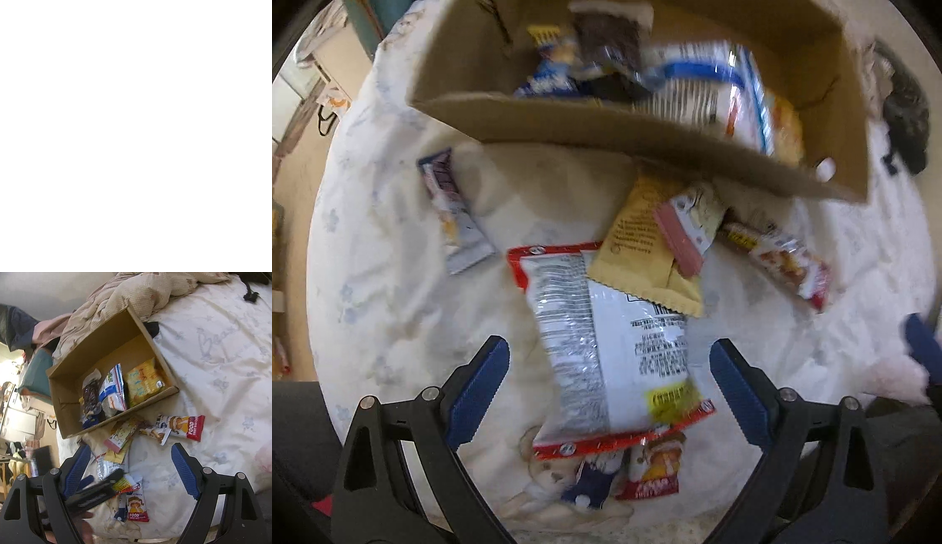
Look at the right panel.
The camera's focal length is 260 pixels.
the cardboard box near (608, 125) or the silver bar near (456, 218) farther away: The silver bar
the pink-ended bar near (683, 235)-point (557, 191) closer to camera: The pink-ended bar near (683, 235)
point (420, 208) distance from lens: 5.4 inches
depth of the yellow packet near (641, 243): 4.7 inches
